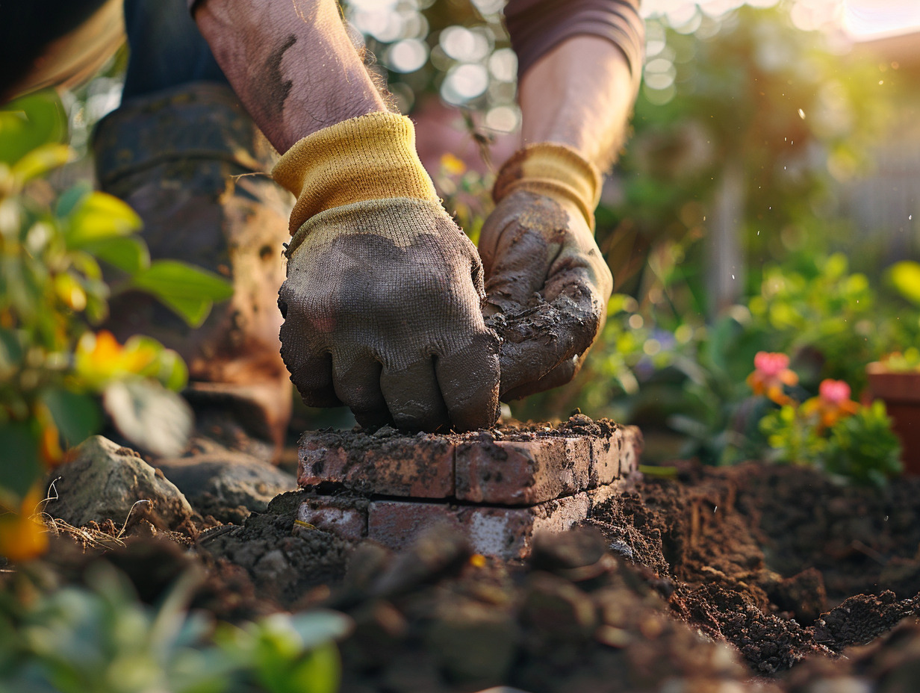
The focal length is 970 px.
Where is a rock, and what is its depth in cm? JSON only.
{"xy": [115, 489], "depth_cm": 53.3}
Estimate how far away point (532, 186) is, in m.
0.644
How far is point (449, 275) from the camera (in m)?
0.483
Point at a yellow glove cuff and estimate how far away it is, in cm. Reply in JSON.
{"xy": [354, 166], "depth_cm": 51.1}
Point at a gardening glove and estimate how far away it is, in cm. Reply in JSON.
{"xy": [383, 284], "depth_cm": 47.8}
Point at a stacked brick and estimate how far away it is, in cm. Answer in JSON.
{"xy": [464, 480], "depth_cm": 46.6}
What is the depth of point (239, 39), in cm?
55.2
